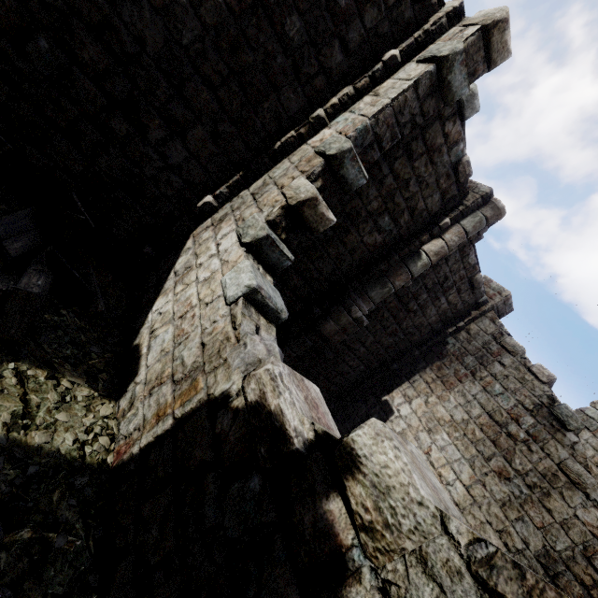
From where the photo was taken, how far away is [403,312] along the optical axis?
10.4 metres

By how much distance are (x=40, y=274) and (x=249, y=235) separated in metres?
2.69

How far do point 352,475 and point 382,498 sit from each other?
0.22 m

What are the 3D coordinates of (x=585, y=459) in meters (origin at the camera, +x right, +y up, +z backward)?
(7.57, -4.24, -7.90)

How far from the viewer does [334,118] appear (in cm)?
575

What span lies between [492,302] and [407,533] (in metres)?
11.8

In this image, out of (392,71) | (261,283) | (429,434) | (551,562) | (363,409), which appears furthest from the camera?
(363,409)

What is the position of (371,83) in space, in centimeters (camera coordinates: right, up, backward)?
(136, 403, -560)

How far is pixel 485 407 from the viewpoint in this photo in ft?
31.8

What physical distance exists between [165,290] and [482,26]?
6.84 m

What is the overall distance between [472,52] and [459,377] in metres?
9.30

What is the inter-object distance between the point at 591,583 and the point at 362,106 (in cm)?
1144

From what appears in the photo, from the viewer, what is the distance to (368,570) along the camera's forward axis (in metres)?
1.66

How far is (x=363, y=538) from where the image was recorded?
5.62ft

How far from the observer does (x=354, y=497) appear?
185cm

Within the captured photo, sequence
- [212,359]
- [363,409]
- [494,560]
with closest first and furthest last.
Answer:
[494,560] → [212,359] → [363,409]

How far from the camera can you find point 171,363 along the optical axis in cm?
375

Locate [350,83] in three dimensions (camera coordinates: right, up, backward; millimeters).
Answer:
(974, 4043, -5613)

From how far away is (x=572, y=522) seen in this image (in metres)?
7.40

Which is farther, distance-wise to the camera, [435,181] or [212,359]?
[435,181]

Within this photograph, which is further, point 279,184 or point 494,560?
point 279,184

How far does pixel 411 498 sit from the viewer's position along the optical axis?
1706 millimetres

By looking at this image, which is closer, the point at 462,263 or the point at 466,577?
the point at 466,577
